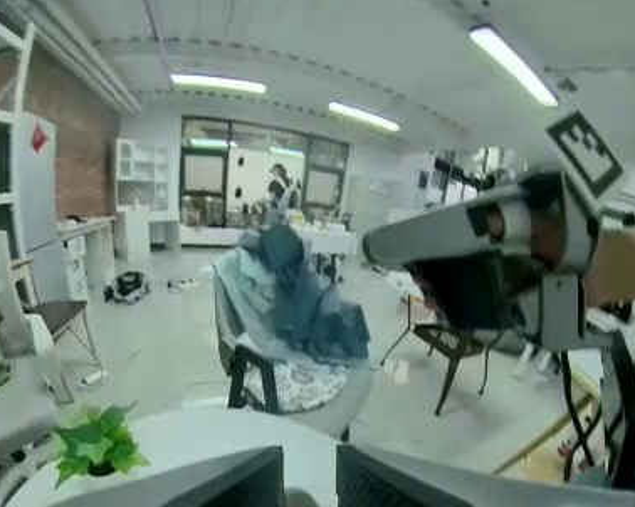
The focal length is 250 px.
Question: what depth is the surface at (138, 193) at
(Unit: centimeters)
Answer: 372.4 centimeters

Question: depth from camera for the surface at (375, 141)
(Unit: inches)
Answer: 201.3 inches

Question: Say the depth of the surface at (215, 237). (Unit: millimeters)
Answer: 4537 millimeters

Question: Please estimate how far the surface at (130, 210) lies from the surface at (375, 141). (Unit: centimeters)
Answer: 455.5 centimeters

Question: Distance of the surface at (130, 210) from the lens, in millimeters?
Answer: 3448 millimeters

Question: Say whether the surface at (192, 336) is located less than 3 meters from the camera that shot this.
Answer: yep

